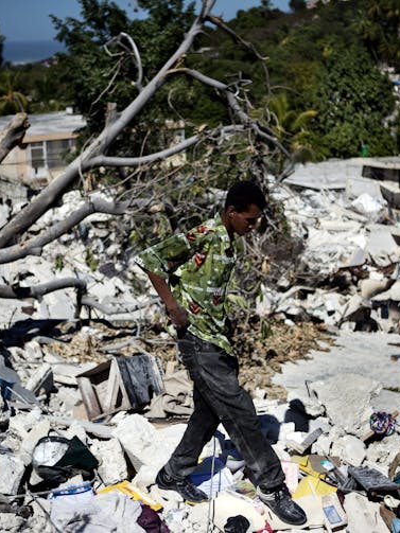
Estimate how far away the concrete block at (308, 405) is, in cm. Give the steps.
Edges: (287, 397), (324, 410)
Actual size ≈ 27.9 cm
Apparent size = sqrt((324 - 287)^2 + (410 - 397)^2) = 39 px
Focal length ≈ 730 px
Depth = focal length * actual size / apparent size = 730 * 27.9 / 39 = 522.2 cm
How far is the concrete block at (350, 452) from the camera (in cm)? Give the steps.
Edges: (331, 450), (366, 450)
Actual size ≈ 21.8 cm
Apparent size = 366 - 331 = 35 px
Depth = focal length * actual size / apparent size = 730 * 21.8 / 35 = 454.7 cm
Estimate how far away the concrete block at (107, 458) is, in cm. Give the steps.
Edges: (103, 440), (116, 482)
Actual size ≈ 25.2 cm
Apparent size = sqrt((116 - 103)^2 + (482 - 440)^2) = 44 px
Depth = focal length * actual size / apparent size = 730 * 25.2 / 44 = 418.1 cm
